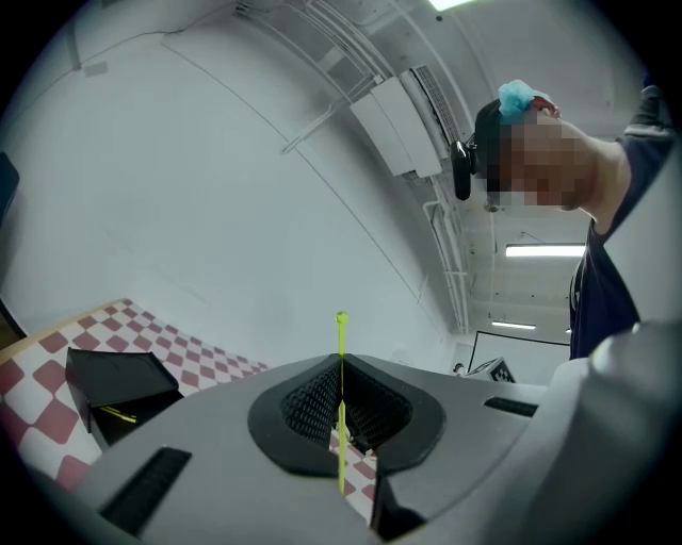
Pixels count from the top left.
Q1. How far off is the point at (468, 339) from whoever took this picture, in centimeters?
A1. That's 391 cm.

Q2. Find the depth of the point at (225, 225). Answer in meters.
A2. Somewhere near 0.76 m.

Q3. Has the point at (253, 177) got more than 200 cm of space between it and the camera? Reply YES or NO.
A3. NO

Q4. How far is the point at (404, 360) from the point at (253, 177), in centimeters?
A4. Somewhere around 239 cm.

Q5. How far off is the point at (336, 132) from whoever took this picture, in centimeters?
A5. I'd estimate 127 cm.

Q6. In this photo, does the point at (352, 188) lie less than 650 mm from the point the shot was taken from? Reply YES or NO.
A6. NO

